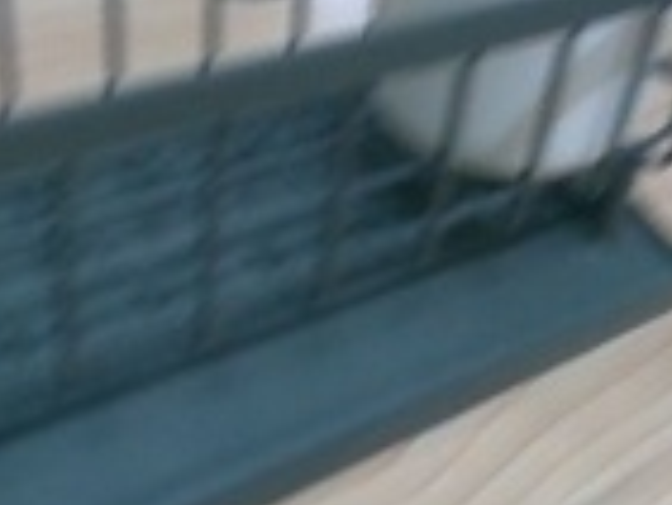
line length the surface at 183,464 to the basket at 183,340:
2.8cm
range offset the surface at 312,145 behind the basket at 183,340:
4.2cm
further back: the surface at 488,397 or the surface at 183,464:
the surface at 488,397
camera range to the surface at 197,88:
15.7cm
